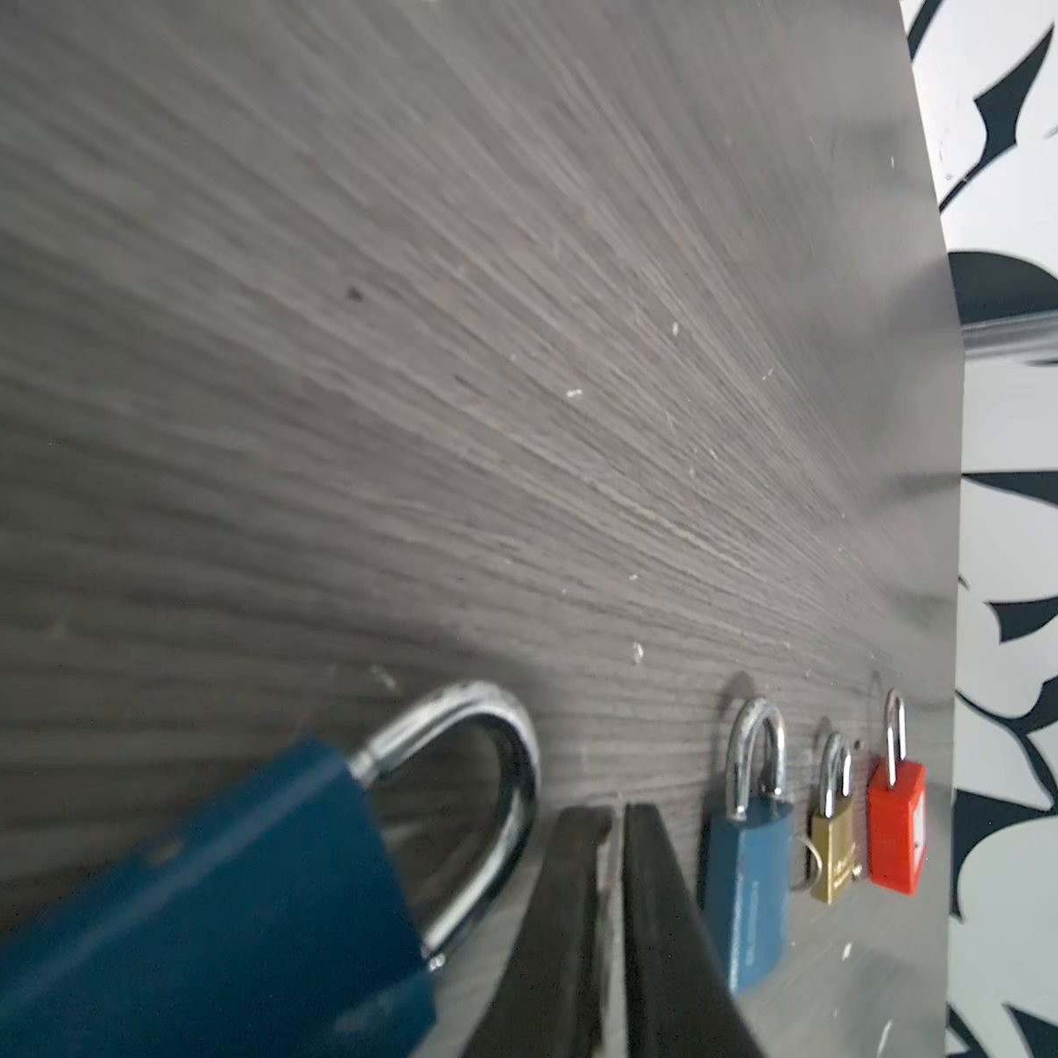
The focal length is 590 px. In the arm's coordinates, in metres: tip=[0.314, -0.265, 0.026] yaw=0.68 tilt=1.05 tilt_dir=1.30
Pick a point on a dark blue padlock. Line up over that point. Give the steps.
Dark blue padlock: at (245, 942)
Where the gripper would land: (534, 824)
Gap right in the picture ≈ -0.052 m
Gap up in the picture ≈ 0.011 m (as if seen from straight overhead; perspective puts the point's pixel below the landing spot)
Picture right, in the arm's axes = (cos(yaw), sin(yaw)) = (cos(0.68), sin(0.68)) = (0.778, 0.629)
Picture up, in the arm's axes = (-sin(yaw), cos(yaw)) = (-0.629, 0.778)
Move = gap right × picture right + gap up × picture up = -0.052 × (0.778, 0.629) + 0.011 × (-0.629, 0.778) = (-0.047, -0.024) m
Goal = tip + move = (0.314, -0.265) + (-0.047, -0.024) = (0.267, -0.289) m
Distance to move = √((-0.047)² + (-0.024)²) = 0.053 m
Lined up already (within 0.02 m)? 0.053 ≥ 0.02, so no
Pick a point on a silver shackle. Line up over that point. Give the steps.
Silver shackle: at (469, 703)
Where the gripper would land: (534, 824)
Gap right in the picture ≈ -0.022 m
Gap up in the picture ≈ 0.024 m
Picture right, in the arm's axes = (cos(yaw), sin(yaw)) = (cos(0.68), sin(0.68)) = (0.778, 0.629)
Picture up, in the arm's axes = (-sin(yaw), cos(yaw)) = (-0.629, 0.778)
Move = gap right × picture right + gap up × picture up = -0.022 × (0.778, 0.629) + 0.024 × (-0.629, 0.778) = (-0.032, 0.005) m
Goal = tip + move = (0.314, -0.265) + (-0.032, 0.005) = (0.282, -0.260) m
Distance to move = √((-0.032)² + 0.005²) = 0.032 m
Lined up already (within 0.02 m)? 0.032 ≥ 0.02, so no
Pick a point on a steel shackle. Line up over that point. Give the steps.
Steel shackle: at (839, 758)
Where the gripper would land: (534, 824)
Gap right in the picture ≈ 0.175 m
Gap up in the picture ≈ -0.036 m (as if seen from straight overhead; perspective puts the point's pixel above the landing spot)
Picture right, in the arm's axes = (cos(yaw), sin(yaw)) = (cos(0.68), sin(0.68)) = (0.778, 0.629)
Picture up, in the arm's axes = (-sin(yaw), cos(yaw)) = (-0.629, 0.778)
Move = gap right × picture right + gap up × picture up = 0.175 × (0.778, 0.629) + (-0.036) × (-0.629, 0.778) = (0.159, 0.082) m
Goal = tip + move = (0.314, -0.265) + (0.159, 0.082) = (0.473, -0.183) m
Distance to move = √(0.159² + 0.082²) = 0.179 m
Lined up already (within 0.02 m)? 0.179 ≥ 0.02, so no
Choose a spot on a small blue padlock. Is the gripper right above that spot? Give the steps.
Small blue padlock: at (745, 887)
Where the gripper would land: (534, 824)
Gap right in the picture ≈ 0.063 m
Gap up in the picture ≈ -0.034 m
Picture right, in the arm's axes = (cos(yaw), sin(yaw)) = (cos(0.68), sin(0.68)) = (0.778, 0.629)
Picture up, in the arm's axes = (-sin(yaw), cos(yaw)) = (-0.629, 0.778)
Move = gap right × picture right + gap up × picture up = 0.063 × (0.778, 0.629) + (-0.034) × (-0.629, 0.778) = (0.070, 0.013) m
Goal = tip + move = (0.314, -0.265) + (0.070, 0.013) = (0.384, -0.252) m
Distance to move = √(0.070² + 0.013²) = 0.071 m
Lined up (within 0.02 m)? 0.071 ≥ 0.02, so no
